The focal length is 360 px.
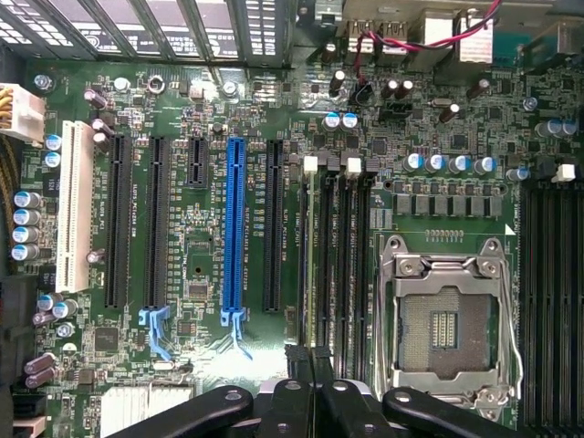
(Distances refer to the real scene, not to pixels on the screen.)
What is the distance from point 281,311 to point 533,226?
0.150 m

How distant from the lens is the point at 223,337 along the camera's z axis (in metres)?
0.192

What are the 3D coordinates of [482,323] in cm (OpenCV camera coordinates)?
(10.6, 5.5, 19.7)

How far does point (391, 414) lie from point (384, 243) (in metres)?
0.118

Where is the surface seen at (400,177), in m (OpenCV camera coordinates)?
(0.061, -0.025, 0.200)

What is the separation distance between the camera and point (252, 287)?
19.4cm

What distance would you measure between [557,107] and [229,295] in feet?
0.705

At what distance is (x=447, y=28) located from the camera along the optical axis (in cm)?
17.4

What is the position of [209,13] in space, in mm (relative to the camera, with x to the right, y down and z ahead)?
(-35, -89, 151)

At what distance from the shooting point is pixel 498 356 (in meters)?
0.194

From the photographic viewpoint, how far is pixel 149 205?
191mm

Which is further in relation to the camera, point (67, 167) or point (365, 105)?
point (365, 105)

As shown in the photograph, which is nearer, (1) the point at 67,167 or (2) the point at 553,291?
(1) the point at 67,167

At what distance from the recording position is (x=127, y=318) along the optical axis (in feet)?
0.625

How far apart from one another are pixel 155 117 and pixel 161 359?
0.130 metres

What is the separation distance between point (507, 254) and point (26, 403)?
27.0cm

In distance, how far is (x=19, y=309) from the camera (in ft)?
0.567

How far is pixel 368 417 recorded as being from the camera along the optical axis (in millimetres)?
82

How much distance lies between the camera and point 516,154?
20.2 centimetres

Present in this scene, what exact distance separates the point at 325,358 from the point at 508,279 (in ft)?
0.439
